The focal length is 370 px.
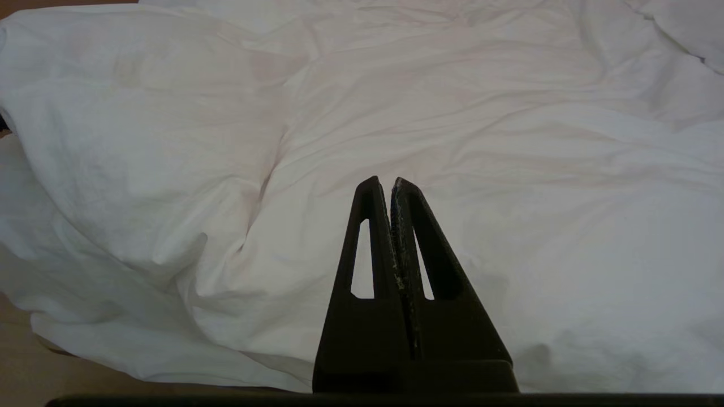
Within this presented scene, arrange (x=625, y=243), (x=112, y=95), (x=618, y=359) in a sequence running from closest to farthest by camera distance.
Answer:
(x=618, y=359), (x=625, y=243), (x=112, y=95)

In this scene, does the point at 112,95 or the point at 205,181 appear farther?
the point at 112,95

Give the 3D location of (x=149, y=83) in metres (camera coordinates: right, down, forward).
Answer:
(-0.263, -0.150, 0.447)

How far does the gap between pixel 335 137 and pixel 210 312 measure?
0.822ft

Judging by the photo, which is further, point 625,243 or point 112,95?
point 112,95

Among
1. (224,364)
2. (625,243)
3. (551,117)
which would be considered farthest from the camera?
(224,364)

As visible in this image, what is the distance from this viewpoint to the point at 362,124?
49.9 cm

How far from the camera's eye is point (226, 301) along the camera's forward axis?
35.1 centimetres

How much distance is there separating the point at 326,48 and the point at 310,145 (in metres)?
0.315

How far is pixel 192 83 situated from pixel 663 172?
23.13 inches

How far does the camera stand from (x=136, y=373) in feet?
1.859

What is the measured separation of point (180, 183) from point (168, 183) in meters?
0.011

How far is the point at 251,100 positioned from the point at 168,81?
104 millimetres

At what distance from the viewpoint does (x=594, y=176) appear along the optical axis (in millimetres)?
417

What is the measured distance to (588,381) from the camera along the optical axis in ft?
1.070

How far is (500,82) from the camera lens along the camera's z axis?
63.8 centimetres

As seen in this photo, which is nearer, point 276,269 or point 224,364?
point 276,269

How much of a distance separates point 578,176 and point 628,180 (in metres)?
0.054

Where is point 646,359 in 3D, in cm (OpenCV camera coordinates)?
(25.3, 13.7, 32.1)

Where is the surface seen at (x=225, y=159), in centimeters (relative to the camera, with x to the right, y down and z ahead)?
(-14.5, -4.9, 38.8)

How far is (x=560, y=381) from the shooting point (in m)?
0.327

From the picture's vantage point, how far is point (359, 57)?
0.676 metres

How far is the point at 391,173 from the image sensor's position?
41.9cm
